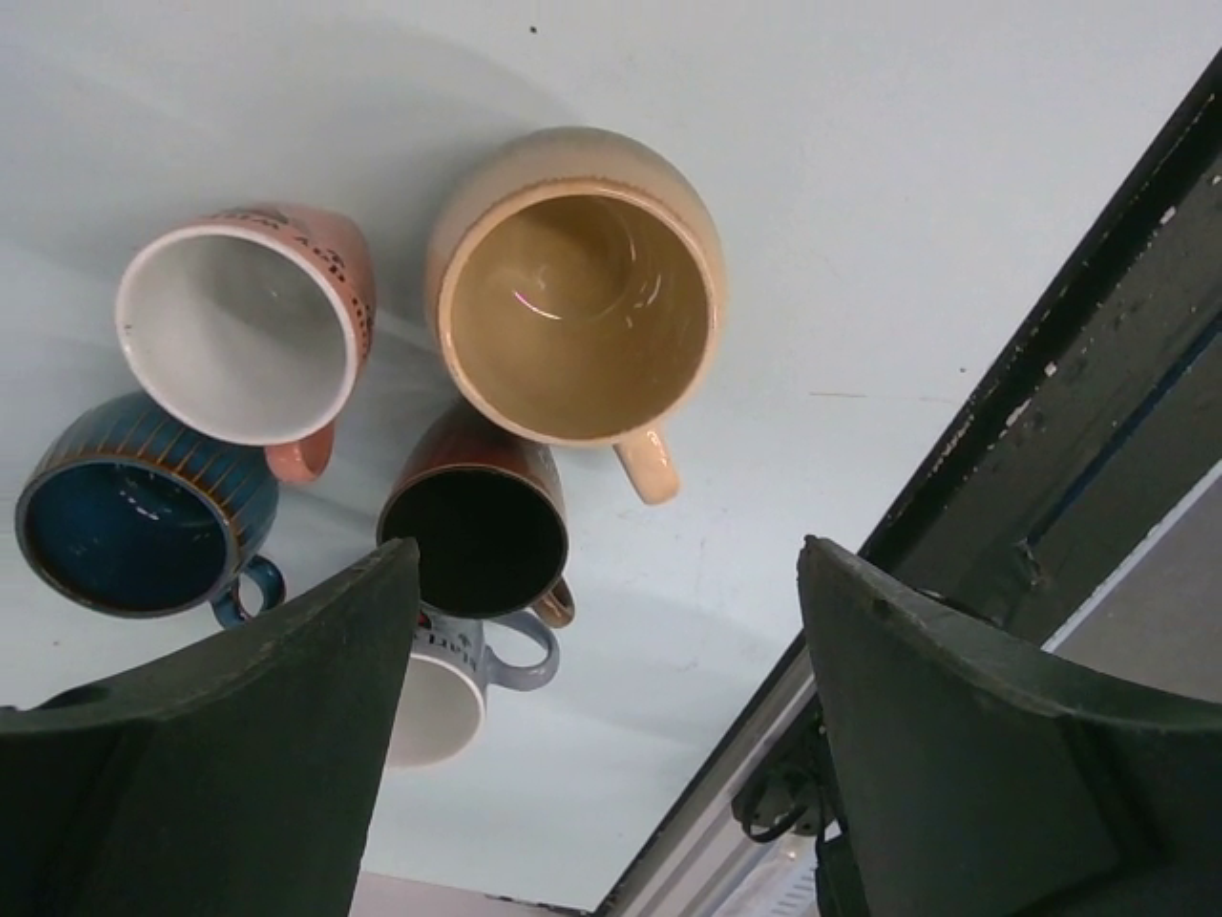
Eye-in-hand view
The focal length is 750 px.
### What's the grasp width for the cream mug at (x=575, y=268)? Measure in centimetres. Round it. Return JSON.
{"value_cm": 9}

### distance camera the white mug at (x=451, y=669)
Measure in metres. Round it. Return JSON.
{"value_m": 0.29}

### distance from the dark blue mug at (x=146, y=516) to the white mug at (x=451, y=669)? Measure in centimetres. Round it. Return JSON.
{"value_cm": 16}

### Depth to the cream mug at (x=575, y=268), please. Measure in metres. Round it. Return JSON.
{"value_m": 0.30}

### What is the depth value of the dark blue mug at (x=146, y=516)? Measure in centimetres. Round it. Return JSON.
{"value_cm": 33}

